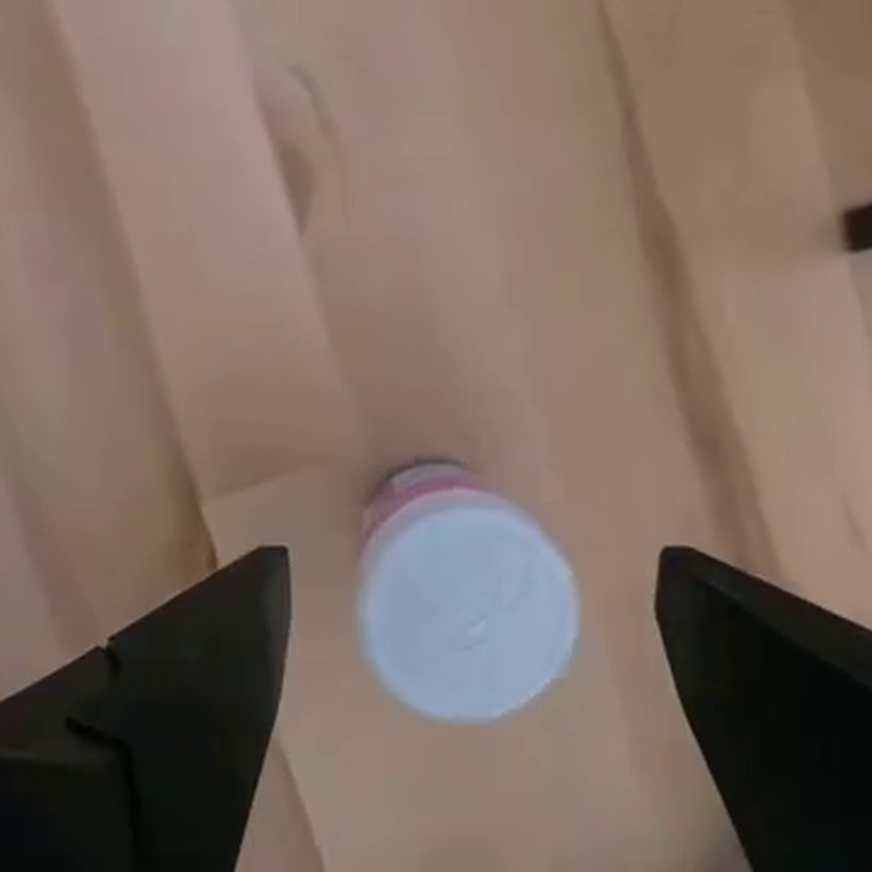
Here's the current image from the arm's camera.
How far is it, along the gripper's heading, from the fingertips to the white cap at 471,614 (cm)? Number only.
2.0

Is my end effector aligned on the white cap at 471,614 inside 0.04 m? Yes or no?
yes

